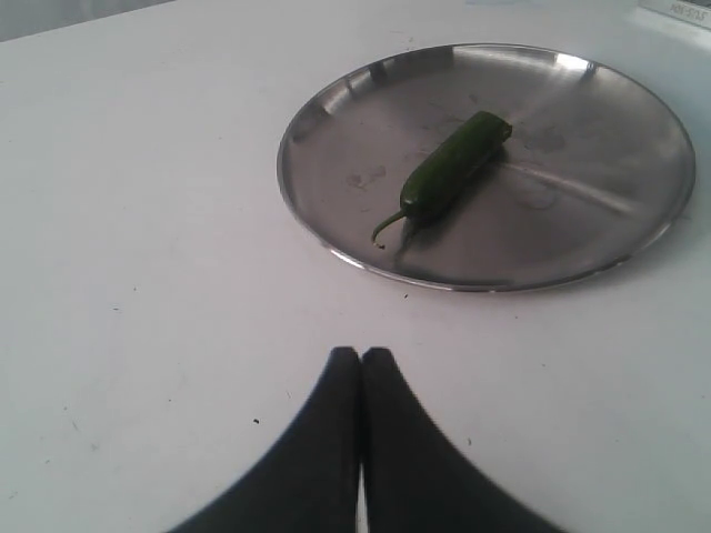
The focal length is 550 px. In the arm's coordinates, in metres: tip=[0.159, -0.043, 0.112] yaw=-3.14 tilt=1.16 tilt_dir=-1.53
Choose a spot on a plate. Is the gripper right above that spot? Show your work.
Plate: at (333, 144)
Where the gripper would land: below the picture
Offset right in the picture ≈ -0.028 m
Offset up in the picture ≈ 0.274 m
Picture right, in the arm's axes = (cos(yaw), sin(yaw)) = (cos(-3.14), sin(-3.14)) = (-1.000, -0.002)
Picture up, in the arm's axes = (-sin(yaw), cos(yaw)) = (0.002, -1.000)
Move = offset right × picture right + offset up × picture up = -0.028 × (-1.000, -0.002) + 0.274 × (0.002, -1.000) = (0.029, -0.274) m
New position = tip + move = (0.159, -0.043) + (0.029, -0.274) = (0.188, -0.317) m
Distance to move = √(0.029² + (-0.274)²) = 0.276 m
Lined up (within 0.02 m)? 0.276 ≥ 0.02, so no
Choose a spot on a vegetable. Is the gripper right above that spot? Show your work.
Vegetable: at (449, 171)
Where the gripper would land: below the picture
Offset right in the picture ≈ 0.047 m
Offset up in the picture ≈ 0.208 m
Picture right, in the arm's axes = (cos(yaw), sin(yaw)) = (cos(-3.14), sin(-3.14)) = (-1.000, -0.002)
Picture up, in the arm's axes = (-sin(yaw), cos(yaw)) = (0.002, -1.000)
Move = offset right × picture right + offset up × picture up = 0.047 × (-1.000, -0.002) + 0.208 × (0.002, -1.000) = (-0.047, -0.208) m
New position = tip + move = (0.159, -0.043) + (-0.047, -0.208) = (0.112, -0.251) m
Distance to move = √((-0.047)² + (-0.208)²) = 0.213 m
Lined up (within 0.02 m)? 0.213 ≥ 0.02, so no
